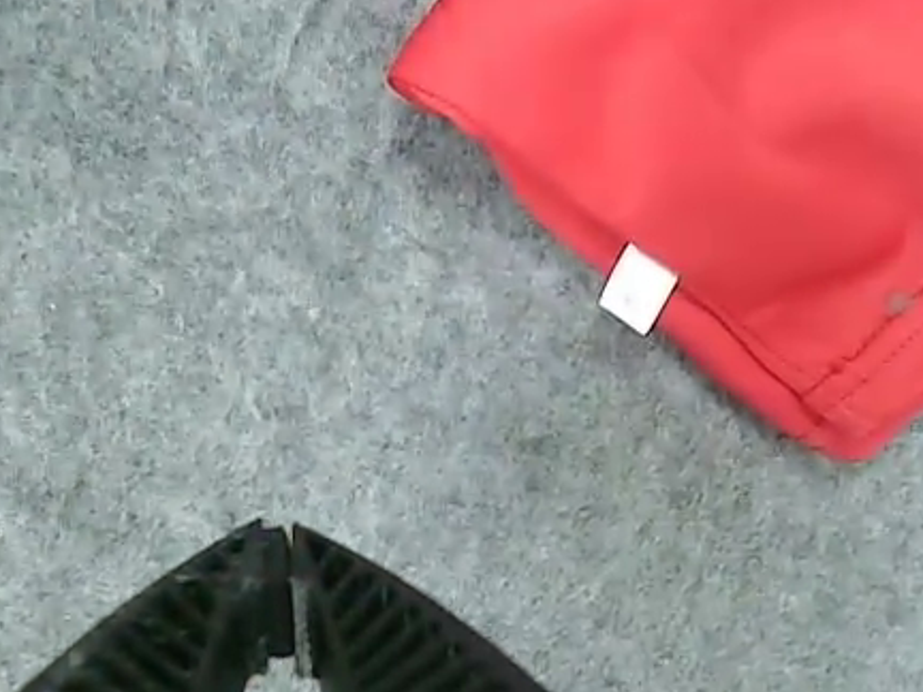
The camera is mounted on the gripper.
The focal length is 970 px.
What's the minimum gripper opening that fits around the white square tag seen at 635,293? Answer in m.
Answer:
0.015 m
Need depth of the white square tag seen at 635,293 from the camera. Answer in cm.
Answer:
21.6 cm
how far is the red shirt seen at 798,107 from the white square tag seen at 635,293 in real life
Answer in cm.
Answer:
4.9 cm
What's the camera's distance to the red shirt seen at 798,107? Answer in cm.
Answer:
20.4 cm
